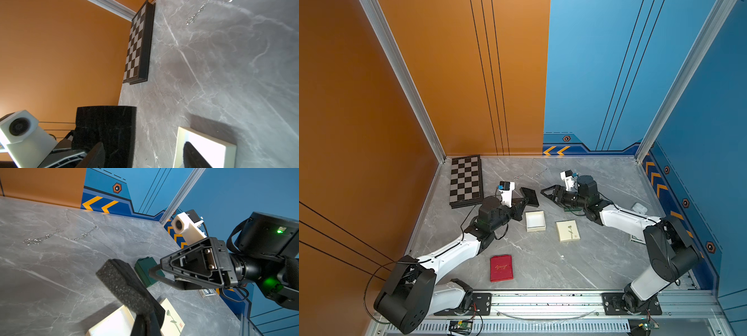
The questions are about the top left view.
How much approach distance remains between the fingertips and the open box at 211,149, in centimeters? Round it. approx. 7 centimeters
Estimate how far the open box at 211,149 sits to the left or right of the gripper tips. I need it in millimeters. 116 millimeters right
